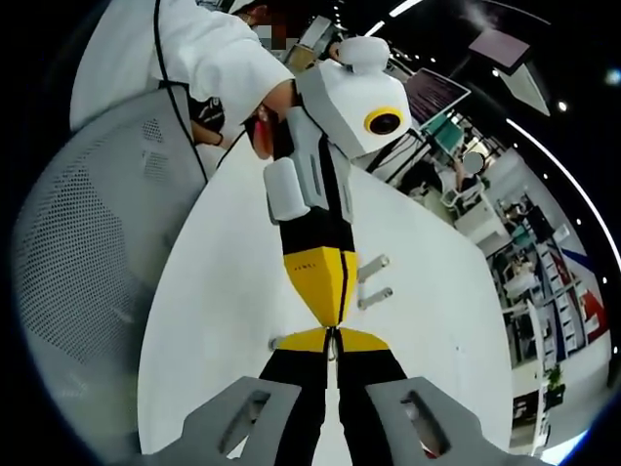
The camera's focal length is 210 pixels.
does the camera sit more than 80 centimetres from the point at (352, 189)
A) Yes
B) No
B
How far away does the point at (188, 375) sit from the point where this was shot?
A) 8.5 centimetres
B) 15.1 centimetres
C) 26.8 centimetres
B
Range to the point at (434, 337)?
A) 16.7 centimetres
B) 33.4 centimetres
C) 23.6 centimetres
B
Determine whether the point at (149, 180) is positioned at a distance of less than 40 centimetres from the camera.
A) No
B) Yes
B
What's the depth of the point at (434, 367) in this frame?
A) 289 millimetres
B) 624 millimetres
A
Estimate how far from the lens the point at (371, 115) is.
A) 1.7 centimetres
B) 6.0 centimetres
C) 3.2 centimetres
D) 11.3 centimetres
D
